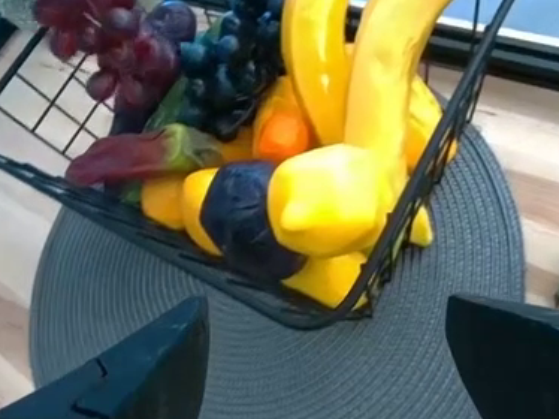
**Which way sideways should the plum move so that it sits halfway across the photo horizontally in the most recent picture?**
right

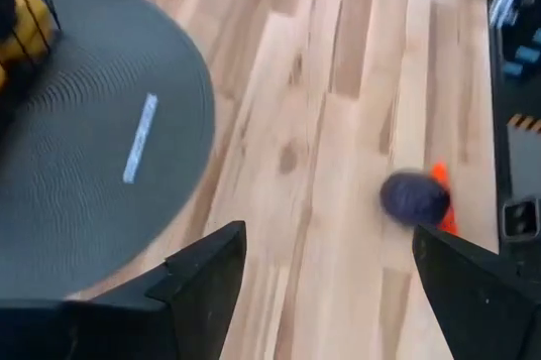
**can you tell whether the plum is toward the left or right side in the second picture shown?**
right

